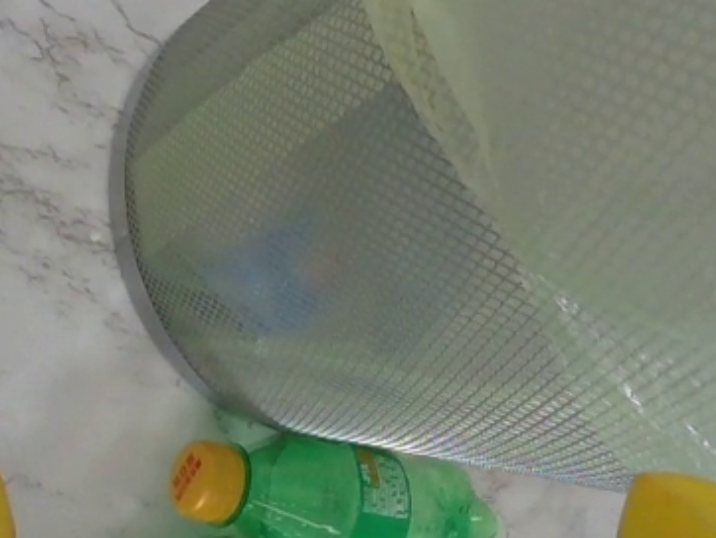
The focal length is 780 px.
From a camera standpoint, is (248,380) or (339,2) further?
(248,380)

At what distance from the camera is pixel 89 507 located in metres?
0.294

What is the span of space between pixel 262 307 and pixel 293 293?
0.065 feet

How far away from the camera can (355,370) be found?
0.791 feet

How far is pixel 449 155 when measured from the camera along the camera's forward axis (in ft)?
0.560

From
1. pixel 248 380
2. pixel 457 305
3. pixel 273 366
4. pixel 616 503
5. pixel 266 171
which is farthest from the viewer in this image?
pixel 616 503

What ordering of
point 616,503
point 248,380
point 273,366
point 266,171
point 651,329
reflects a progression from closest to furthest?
point 651,329
point 266,171
point 273,366
point 248,380
point 616,503

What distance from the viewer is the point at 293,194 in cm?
22.2

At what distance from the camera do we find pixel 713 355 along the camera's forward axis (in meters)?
0.140

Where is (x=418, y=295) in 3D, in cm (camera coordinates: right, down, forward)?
(1.5, 0.7, 20.1)

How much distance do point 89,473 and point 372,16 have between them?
0.209 m

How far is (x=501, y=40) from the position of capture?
146mm

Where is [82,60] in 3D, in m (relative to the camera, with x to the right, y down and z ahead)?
(-0.114, -0.086, 0.312)

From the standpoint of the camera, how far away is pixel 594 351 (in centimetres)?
16.4

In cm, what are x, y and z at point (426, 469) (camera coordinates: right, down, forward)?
(3.0, 9.1, 35.2)

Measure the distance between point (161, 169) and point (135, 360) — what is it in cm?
8.5

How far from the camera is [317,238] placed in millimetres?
220

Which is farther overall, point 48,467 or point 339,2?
point 48,467

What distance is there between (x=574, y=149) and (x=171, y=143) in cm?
17.3

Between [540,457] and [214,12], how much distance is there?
191mm

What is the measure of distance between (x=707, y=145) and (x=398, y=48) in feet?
0.257

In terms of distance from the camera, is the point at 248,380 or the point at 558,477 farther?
the point at 248,380

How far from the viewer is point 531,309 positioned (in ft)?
0.574
